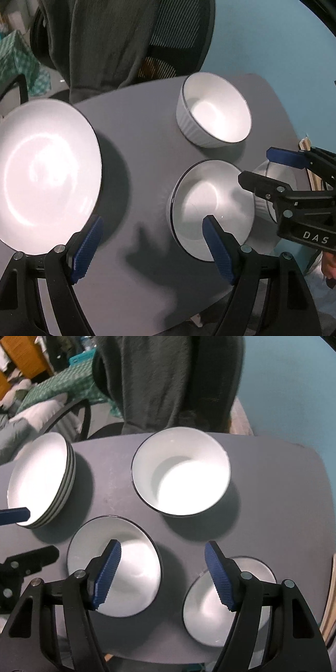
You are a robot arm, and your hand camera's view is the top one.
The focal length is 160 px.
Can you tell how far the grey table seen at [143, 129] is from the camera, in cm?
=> 20.2 cm
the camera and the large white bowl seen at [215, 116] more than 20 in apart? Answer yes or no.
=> No
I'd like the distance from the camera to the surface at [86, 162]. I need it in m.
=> 0.148 m
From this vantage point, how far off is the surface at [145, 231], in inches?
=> 6.9 in
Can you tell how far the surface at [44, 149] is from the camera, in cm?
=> 14.4 cm
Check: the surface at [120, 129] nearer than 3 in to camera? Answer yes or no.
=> No
